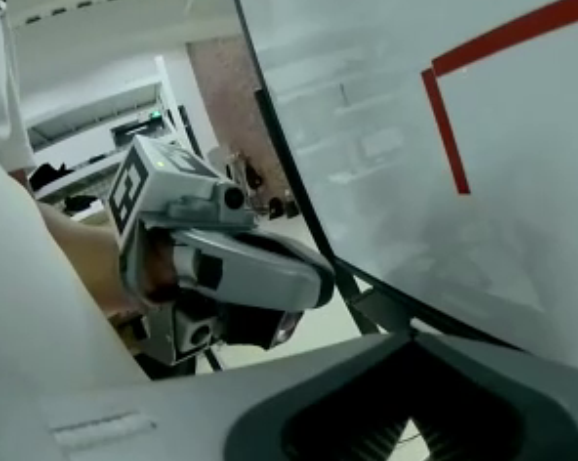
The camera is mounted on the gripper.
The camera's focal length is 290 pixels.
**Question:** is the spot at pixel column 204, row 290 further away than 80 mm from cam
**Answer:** Yes.

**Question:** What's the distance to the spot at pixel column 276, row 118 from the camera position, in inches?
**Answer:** Around 18.5 in.

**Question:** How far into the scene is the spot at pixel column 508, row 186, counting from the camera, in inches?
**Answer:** Around 4.8 in.

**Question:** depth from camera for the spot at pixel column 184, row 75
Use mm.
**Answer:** Around 5071 mm.

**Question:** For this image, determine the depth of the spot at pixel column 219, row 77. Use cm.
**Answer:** Around 465.3 cm.

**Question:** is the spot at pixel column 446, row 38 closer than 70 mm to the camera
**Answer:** No.

